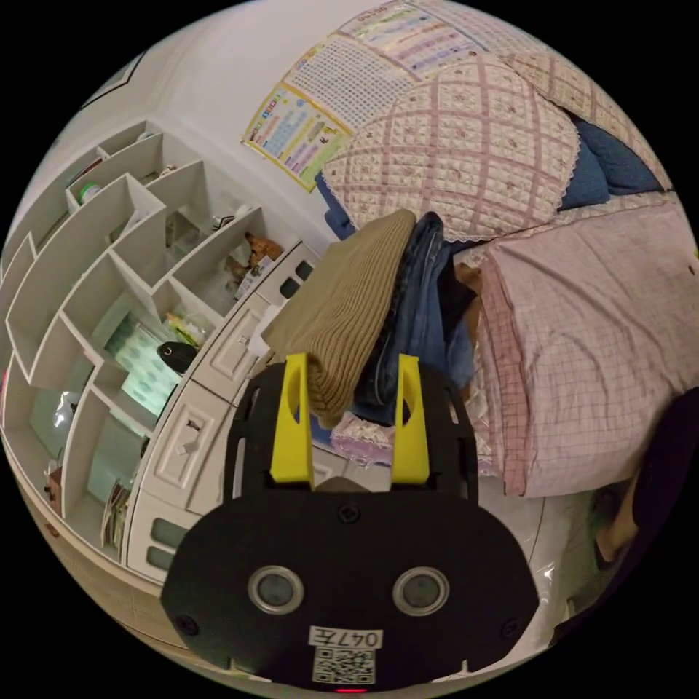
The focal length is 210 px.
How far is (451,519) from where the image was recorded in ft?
0.141

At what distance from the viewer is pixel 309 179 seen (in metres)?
1.323

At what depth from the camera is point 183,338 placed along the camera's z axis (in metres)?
1.043

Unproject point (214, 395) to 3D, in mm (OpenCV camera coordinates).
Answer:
(-711, 202, 921)

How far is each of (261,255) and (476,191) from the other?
1575 millimetres

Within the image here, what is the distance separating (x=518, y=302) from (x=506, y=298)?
0.048 m

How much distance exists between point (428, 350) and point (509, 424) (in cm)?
26.9

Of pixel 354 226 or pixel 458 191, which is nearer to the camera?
pixel 458 191

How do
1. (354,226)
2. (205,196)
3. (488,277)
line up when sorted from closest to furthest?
(488,277) < (354,226) < (205,196)

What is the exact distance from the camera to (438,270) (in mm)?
401

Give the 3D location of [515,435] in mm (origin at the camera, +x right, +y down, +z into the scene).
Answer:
(353, 169, 337)

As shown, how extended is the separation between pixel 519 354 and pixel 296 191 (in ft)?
6.434

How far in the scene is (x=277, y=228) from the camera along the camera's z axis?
1.561m

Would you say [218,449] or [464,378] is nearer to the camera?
[464,378]

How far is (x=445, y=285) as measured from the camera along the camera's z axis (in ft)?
1.469

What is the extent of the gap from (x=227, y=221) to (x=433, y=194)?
1.647m

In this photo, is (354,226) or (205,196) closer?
(354,226)

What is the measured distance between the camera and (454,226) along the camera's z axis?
0.720 m

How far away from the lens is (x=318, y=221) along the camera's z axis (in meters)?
1.577

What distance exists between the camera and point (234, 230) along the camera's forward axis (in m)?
1.350

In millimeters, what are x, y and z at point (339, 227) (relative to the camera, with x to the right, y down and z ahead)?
(-72, -811, 1155)

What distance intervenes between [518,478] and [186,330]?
164.9 centimetres

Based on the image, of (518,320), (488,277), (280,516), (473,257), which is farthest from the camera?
(473,257)
